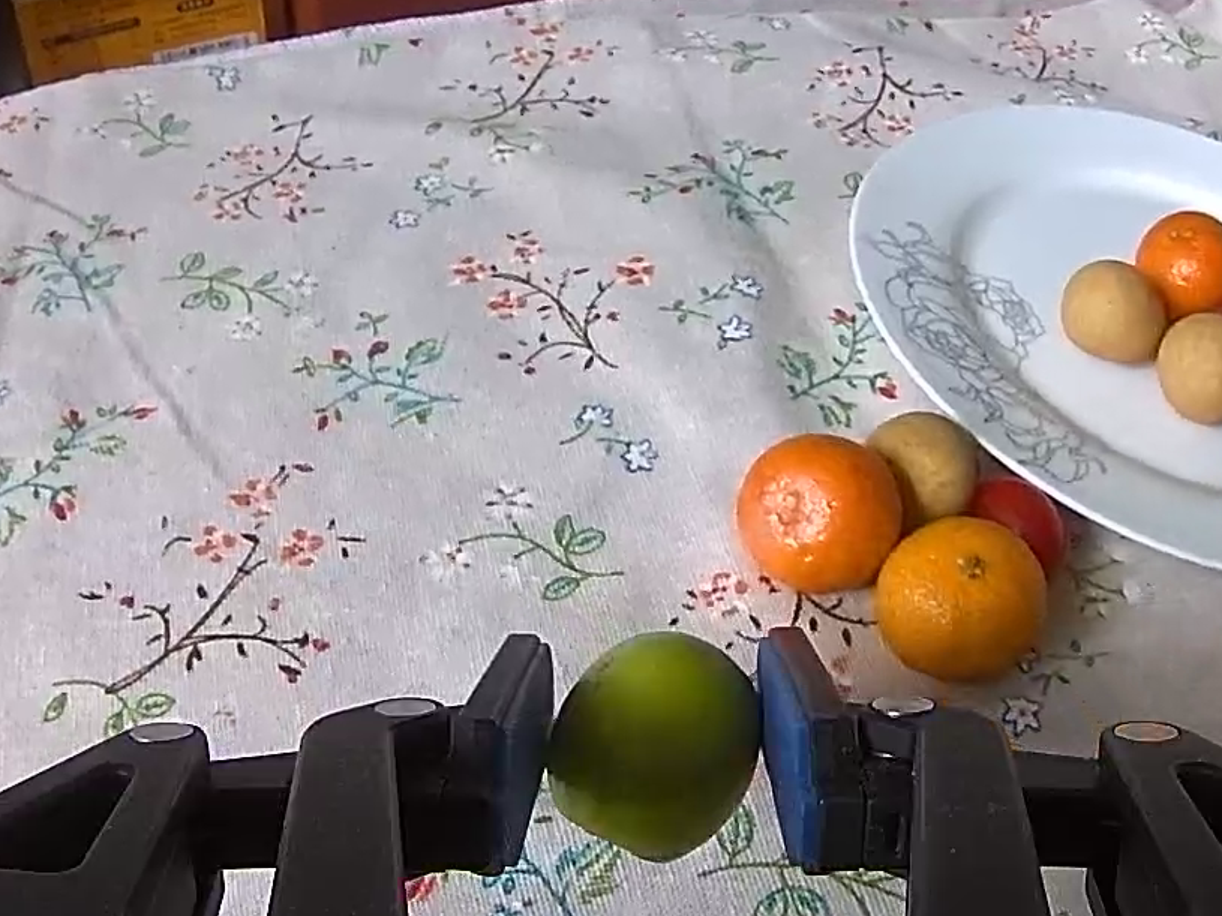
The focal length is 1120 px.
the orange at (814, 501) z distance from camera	22.2 cm
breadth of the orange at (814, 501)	3.4 cm
